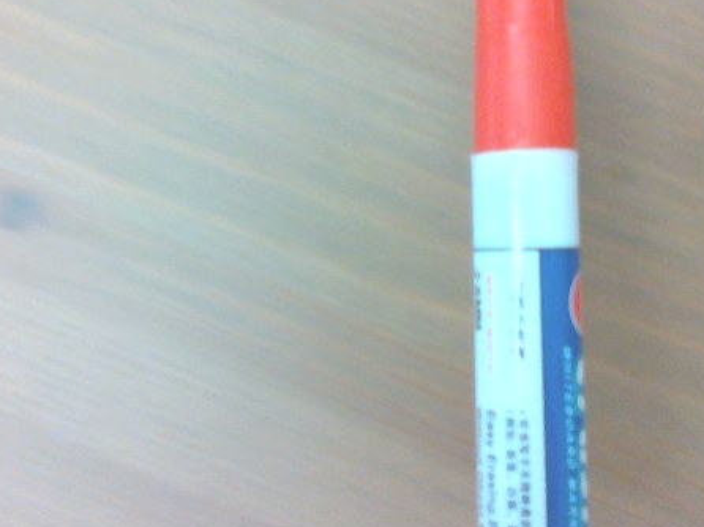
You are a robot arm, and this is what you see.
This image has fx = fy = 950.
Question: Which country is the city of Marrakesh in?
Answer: Morocco

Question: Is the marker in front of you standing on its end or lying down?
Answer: The marker is lying down on the wooden surface.

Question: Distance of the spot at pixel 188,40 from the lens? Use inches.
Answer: 6.9

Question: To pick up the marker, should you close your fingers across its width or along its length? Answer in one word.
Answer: Width

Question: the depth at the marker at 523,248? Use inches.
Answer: 5.6

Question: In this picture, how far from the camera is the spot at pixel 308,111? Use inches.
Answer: 7.0

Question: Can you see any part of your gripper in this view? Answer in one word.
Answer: No

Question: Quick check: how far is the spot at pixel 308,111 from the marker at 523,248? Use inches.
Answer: 2.2

